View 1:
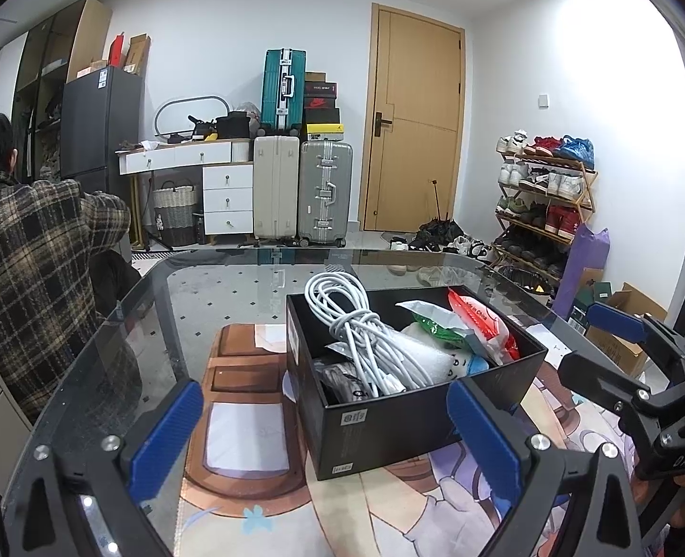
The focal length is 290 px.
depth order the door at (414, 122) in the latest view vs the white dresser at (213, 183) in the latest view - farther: door
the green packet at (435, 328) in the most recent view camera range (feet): 0.7
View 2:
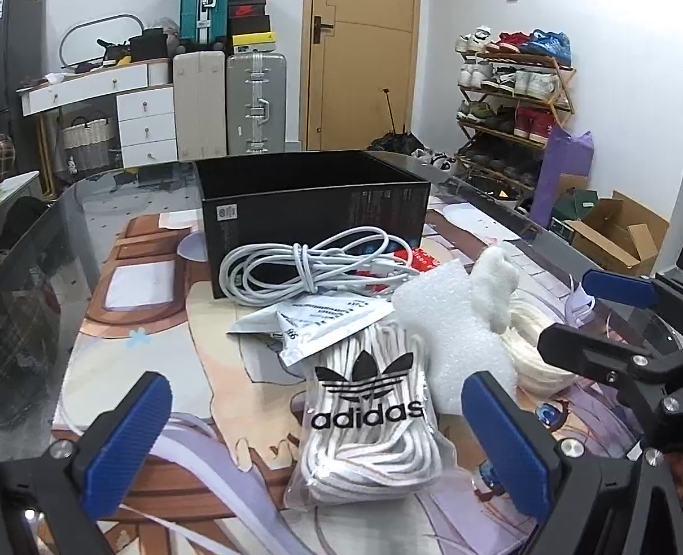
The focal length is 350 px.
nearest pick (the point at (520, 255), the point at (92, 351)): point at (92, 351)
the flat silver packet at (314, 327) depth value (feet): 0.5
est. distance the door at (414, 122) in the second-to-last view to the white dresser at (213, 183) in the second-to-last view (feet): 5.6
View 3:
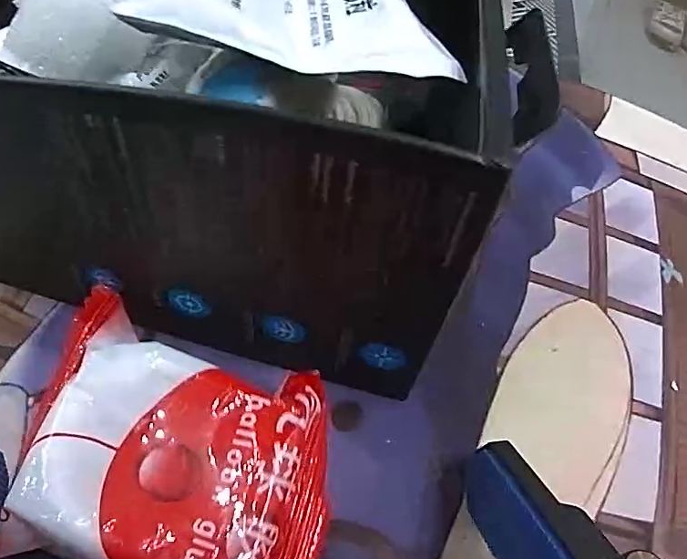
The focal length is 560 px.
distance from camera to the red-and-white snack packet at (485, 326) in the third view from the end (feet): 0.7
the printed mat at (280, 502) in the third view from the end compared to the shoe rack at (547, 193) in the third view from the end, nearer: printed mat
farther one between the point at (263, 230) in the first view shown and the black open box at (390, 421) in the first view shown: point at (263, 230) in the first view shown
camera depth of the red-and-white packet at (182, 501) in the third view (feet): 0.3
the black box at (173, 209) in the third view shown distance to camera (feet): 0.3
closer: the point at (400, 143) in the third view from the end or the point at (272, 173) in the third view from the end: point at (272, 173) in the third view from the end
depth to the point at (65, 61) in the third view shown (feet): 0.3
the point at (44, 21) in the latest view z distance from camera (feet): 0.3
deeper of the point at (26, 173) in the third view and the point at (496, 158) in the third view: point at (26, 173) in the third view
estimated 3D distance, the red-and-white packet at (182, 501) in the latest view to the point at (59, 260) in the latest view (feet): 0.2
